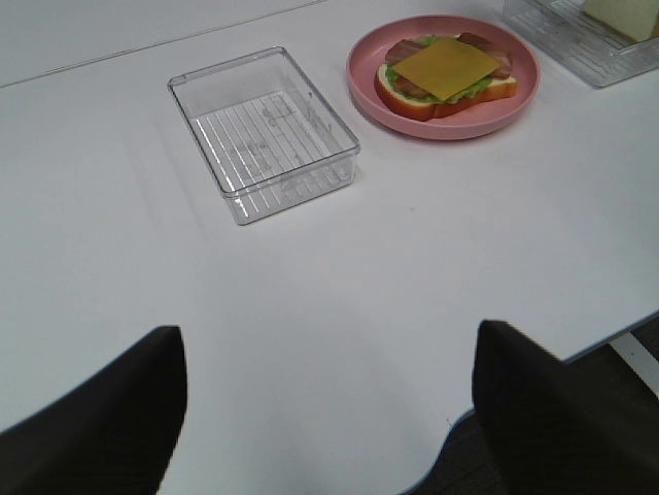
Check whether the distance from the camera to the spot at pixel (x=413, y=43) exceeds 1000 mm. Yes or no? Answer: no
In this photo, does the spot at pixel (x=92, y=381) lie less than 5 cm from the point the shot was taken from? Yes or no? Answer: no
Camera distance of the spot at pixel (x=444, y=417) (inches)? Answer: The spot at pixel (x=444, y=417) is at a depth of 13.8 in.
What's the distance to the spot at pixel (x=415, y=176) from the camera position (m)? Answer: The spot at pixel (x=415, y=176) has a depth from the camera of 0.500 m.
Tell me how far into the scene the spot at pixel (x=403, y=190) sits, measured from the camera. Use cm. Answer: The spot at pixel (x=403, y=190) is at a depth of 48.8 cm.
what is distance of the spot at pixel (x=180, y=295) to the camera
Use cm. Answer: The spot at pixel (x=180, y=295) appears at a camera distance of 42.0 cm.
